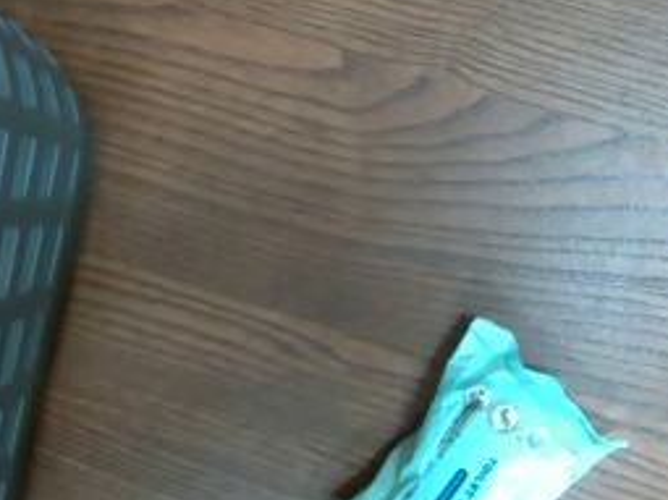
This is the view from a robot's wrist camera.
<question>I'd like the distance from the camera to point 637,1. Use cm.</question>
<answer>37.1 cm</answer>
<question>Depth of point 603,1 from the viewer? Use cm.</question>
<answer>37.3 cm</answer>
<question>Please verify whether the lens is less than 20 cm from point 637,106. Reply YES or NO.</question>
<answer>NO</answer>
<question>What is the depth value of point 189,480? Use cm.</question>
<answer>40.8 cm</answer>
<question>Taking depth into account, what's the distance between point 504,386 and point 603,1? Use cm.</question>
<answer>17.9 cm</answer>
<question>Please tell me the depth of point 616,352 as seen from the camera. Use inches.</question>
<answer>14.9 in</answer>
